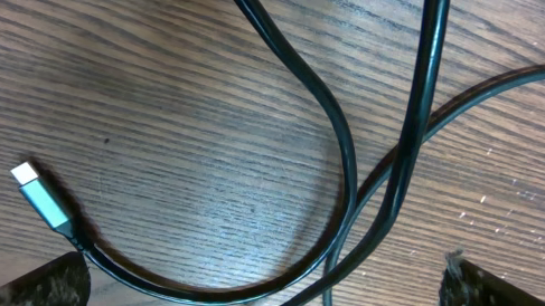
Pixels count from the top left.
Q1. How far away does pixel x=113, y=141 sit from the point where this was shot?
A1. 139 mm, roughly.

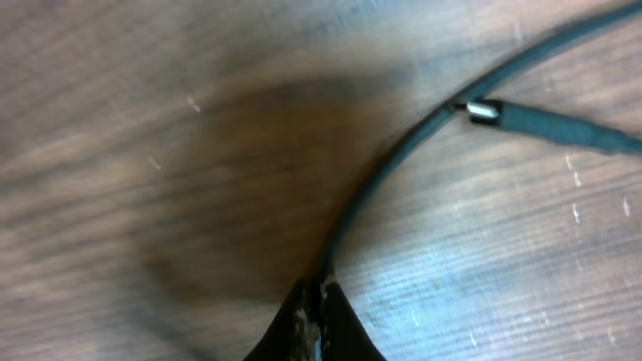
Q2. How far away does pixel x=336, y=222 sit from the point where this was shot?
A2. 91 mm, roughly.

